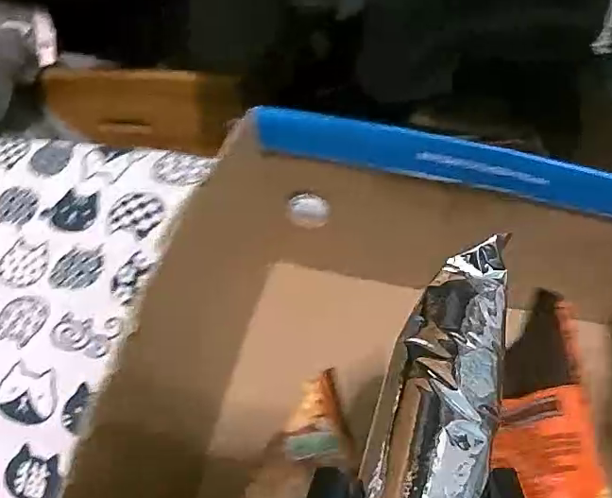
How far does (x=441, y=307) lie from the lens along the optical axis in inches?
5.41

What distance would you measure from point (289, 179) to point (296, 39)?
12.78 inches

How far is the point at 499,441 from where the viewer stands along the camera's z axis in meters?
0.197

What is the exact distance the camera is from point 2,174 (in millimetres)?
410

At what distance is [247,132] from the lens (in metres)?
0.272

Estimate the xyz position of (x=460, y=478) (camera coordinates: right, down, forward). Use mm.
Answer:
(28, 42, 99)

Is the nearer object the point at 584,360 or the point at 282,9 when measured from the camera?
the point at 584,360

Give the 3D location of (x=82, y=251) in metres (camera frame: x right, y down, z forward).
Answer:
(-0.150, -0.002, 0.367)

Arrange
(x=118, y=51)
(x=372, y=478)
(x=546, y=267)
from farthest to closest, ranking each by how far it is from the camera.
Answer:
(x=118, y=51), (x=546, y=267), (x=372, y=478)

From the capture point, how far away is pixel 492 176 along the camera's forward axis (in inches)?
10.12

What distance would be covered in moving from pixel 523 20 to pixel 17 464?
0.587m

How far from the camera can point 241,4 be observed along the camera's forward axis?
1.767 feet

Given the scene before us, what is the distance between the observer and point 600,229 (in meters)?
0.257

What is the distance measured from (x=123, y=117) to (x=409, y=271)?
628mm

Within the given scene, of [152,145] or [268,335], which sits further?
[152,145]

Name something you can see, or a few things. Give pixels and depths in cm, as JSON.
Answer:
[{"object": "orange snack packet", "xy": [555, 454], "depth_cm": 18.5}]

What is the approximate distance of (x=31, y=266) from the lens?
0.366 meters

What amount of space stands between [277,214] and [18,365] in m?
0.183
